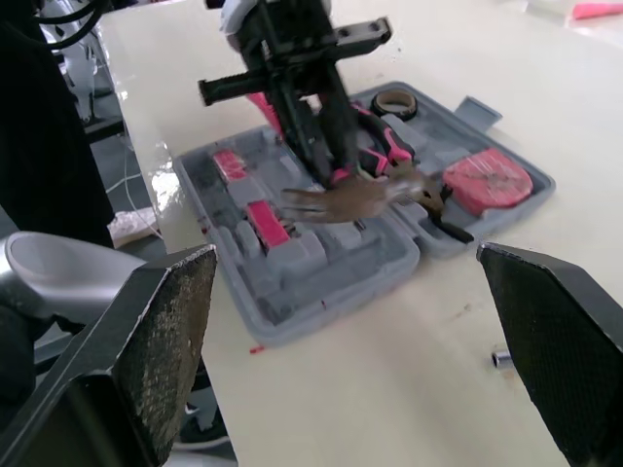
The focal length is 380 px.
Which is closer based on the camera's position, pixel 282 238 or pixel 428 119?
pixel 282 238

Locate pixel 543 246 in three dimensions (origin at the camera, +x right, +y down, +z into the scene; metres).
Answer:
(0.161, 0.007, 0.259)

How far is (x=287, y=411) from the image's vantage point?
20.5 centimetres

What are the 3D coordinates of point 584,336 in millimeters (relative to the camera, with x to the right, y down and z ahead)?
(47, 17, 63)

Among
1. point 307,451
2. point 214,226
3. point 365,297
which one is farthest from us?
point 214,226

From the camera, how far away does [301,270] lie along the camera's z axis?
252 mm

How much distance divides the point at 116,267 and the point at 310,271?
28.5 centimetres

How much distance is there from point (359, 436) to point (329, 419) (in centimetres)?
1.8

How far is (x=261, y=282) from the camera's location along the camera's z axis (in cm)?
24.7

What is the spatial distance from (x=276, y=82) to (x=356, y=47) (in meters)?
0.049

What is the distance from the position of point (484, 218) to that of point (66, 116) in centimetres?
96.7

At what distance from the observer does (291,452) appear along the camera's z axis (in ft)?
0.630

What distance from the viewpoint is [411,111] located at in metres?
0.358

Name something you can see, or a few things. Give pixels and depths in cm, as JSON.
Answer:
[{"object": "red tape measure", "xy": [486, 177], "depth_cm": 28.6}, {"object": "tape roll", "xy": [394, 100], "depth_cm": 38.0}]

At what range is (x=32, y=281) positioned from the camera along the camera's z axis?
0.361 m

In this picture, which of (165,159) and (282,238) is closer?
(282,238)

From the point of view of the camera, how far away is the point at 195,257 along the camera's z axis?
0.284 feet

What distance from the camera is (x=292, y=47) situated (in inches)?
7.63
